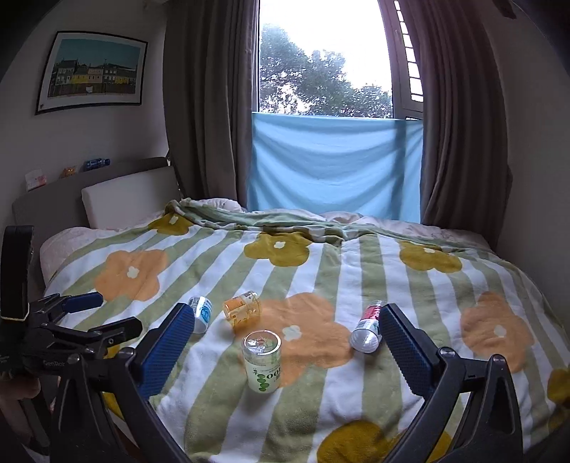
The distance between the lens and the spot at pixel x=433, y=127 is 873 millimeters.
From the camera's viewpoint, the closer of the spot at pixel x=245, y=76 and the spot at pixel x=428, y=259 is the spot at pixel x=428, y=259.
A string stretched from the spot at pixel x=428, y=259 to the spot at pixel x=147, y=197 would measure 1324 millimeters.
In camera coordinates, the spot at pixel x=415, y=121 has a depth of 973 millimeters.
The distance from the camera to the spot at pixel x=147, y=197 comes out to 1010 millimeters.
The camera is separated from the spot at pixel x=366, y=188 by 1212 millimeters.
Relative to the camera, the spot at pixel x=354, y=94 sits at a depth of 1092 millimeters.
